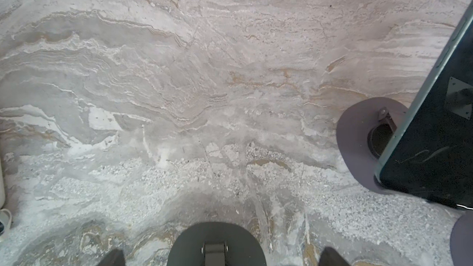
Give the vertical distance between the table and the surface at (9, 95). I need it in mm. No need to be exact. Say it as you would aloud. zero millimetres
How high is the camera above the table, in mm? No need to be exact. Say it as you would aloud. two hundred twenty-five millimetres
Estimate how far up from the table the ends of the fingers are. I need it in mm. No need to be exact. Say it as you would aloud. one hundred twenty millimetres
